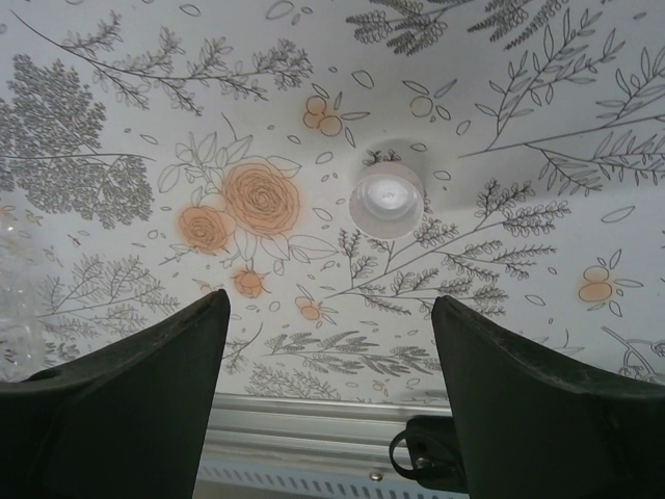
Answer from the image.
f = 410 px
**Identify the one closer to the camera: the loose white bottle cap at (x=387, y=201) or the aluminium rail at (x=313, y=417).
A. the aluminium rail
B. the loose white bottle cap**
B.

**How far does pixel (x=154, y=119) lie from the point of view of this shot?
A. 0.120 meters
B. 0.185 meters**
B.

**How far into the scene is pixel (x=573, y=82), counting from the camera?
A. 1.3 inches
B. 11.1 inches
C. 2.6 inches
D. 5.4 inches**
D.

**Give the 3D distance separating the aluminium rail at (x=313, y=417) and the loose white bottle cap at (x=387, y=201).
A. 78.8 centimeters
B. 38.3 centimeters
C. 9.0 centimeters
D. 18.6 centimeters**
D.

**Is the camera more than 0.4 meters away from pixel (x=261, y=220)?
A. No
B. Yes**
A.

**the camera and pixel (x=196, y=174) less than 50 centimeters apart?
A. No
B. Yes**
B.

